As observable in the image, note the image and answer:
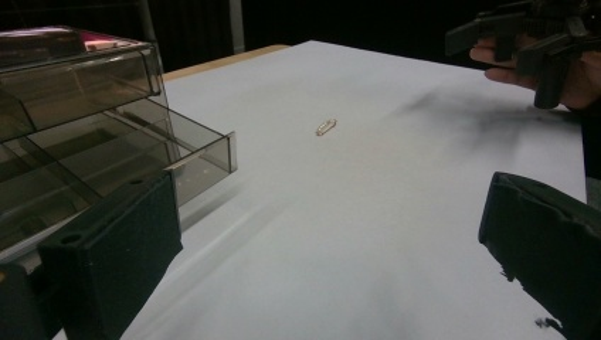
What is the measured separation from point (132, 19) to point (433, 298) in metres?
2.017

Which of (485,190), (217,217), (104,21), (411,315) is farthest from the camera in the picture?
(104,21)

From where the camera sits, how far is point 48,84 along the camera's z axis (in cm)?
16.9

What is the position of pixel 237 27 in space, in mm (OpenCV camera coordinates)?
(-497, -1123, 2409)

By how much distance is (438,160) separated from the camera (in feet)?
0.958

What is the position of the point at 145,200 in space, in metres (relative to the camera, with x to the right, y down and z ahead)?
(-0.037, 0.007, 0.072)

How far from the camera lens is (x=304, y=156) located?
0.964 feet

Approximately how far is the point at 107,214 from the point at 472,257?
0.207 metres

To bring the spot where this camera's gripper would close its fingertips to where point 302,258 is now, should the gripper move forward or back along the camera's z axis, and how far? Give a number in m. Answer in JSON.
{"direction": "forward", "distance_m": 0.081}

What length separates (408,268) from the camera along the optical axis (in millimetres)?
189

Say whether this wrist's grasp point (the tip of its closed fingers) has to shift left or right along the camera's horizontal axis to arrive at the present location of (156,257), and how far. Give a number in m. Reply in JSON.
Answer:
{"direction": "left", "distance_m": 0.045}

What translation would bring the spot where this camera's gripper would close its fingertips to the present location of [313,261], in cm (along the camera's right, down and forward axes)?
(-0.1, 4.9, 7.9)

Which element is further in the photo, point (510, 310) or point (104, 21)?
point (104, 21)

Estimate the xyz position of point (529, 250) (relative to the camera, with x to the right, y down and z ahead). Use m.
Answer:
(0.052, 0.018, 0.070)

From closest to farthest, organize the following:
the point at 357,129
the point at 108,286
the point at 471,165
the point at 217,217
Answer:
1. the point at 108,286
2. the point at 217,217
3. the point at 471,165
4. the point at 357,129

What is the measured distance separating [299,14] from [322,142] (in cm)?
92.5

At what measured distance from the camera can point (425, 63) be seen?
57.0cm

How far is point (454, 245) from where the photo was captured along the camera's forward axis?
0.205 meters

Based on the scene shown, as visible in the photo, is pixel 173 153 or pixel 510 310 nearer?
pixel 510 310

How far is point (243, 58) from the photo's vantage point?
2.066ft

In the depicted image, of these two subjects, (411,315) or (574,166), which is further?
(574,166)

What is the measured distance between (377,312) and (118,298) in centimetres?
13.9

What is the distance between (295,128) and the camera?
1.129 ft

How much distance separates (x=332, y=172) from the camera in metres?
0.274

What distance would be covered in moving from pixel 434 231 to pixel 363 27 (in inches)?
34.37

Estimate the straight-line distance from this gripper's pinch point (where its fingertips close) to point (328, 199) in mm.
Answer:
131
